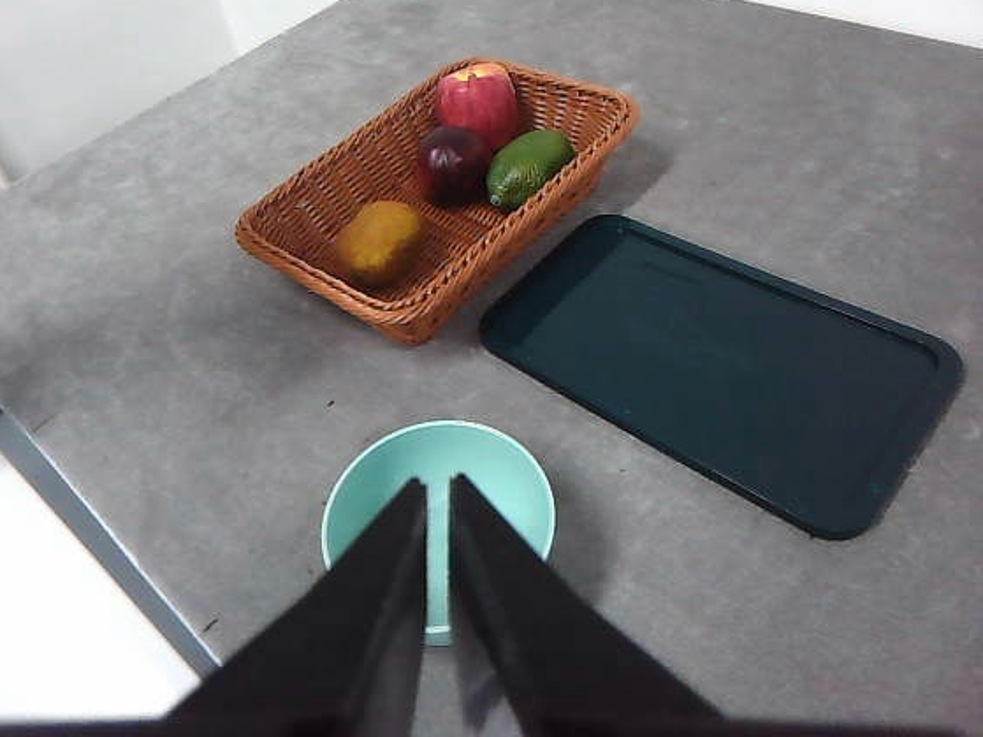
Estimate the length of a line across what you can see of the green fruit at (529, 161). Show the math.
True span ≈ 7.6 cm
Edge pixels: (489, 198), (562, 132)
Span in the image = sqrt((562 - 489)^2 + (198 - 132)^2) = 98 px
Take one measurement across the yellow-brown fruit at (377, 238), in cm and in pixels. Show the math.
True span ≈ 5.7 cm
Edge pixels: (354, 215), (409, 270)
Span in the image = sqrt((409 - 354)^2 + (270 - 215)^2) = 78 px
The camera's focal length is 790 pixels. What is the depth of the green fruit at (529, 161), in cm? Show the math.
Depth = focal length * true span / span in the image = 790 * 7.6 / 98 = 61.3 cm
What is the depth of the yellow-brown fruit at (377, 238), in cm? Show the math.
Depth = focal length * true span / span in the image = 790 * 5.7 / 78 = 57.7 cm
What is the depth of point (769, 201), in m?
0.608
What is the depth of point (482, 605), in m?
0.089
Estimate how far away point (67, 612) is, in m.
0.453
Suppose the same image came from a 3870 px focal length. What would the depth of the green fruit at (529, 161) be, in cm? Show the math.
Depth = focal length * true span / span in the image = 3870 * 7.6 / 98 = 300.1 cm
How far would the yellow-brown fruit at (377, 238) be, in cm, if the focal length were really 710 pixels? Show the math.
Depth = focal length * true span / span in the image = 710 * 5.7 / 78 = 51.9 cm
